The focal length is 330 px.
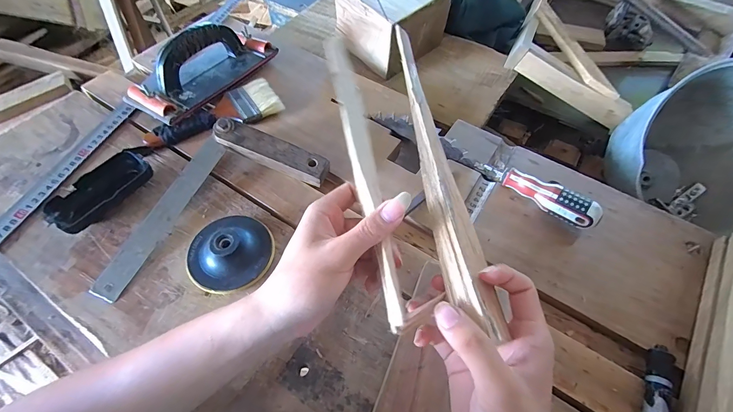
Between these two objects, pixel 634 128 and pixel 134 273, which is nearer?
pixel 134 273

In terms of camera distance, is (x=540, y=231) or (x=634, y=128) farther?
(x=634, y=128)

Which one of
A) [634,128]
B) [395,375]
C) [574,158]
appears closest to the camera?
[395,375]

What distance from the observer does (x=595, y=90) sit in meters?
0.570

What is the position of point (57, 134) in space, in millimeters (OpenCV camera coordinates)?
(-430, -99, 464)

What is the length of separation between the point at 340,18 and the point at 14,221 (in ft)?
1.796

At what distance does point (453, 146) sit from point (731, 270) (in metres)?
0.315

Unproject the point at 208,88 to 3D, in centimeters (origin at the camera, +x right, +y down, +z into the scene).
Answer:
(-23.7, -17.5, 50.0)

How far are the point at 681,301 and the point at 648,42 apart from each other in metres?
0.667

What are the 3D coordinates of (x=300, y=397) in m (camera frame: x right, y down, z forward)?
(-0.059, 0.171, 0.300)

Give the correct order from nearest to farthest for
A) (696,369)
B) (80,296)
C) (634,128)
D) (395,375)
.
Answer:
1. (395,375)
2. (696,369)
3. (80,296)
4. (634,128)

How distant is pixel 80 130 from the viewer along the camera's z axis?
47.0 centimetres

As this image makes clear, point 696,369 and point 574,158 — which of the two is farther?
point 574,158

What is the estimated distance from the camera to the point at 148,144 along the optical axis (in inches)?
17.57

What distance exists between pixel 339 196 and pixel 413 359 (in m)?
0.153

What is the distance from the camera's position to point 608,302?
1.162 feet

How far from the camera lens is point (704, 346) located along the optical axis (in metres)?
0.315

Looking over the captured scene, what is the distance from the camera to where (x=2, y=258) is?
1.213 ft

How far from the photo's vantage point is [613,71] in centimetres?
73.0

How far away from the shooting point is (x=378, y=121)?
491mm

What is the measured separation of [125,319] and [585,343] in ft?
1.534

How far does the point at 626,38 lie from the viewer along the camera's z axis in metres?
0.754

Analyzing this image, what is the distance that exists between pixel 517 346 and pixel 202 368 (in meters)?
0.217
